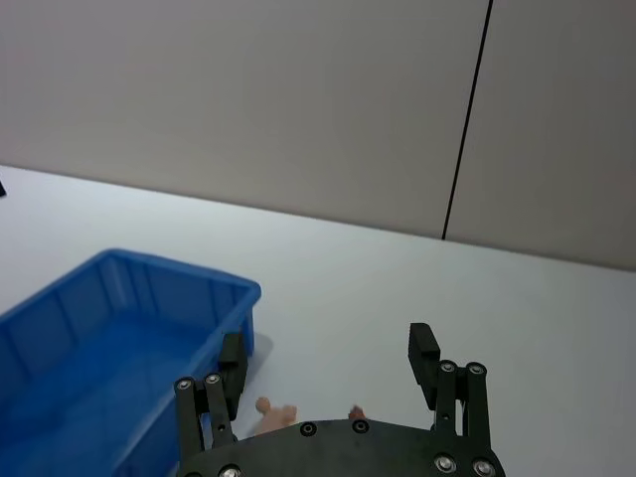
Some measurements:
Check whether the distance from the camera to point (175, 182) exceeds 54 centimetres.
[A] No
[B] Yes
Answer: B
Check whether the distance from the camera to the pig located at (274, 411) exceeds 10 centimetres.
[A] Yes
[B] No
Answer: A
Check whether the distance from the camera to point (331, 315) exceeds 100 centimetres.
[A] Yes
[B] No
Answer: B
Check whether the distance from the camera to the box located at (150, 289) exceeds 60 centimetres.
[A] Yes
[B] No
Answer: B
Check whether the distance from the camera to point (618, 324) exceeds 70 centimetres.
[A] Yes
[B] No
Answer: B
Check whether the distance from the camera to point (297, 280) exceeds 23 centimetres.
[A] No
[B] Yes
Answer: B
